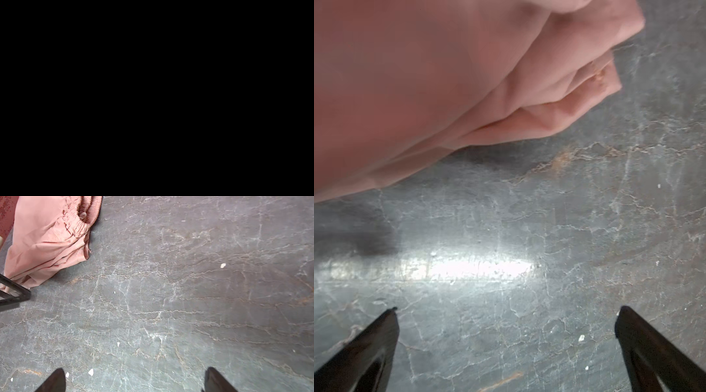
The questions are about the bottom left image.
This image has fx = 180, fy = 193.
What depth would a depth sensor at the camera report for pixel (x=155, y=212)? 325 millimeters
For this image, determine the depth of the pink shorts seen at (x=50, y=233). 377 millimeters
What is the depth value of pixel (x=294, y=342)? 210 millimeters
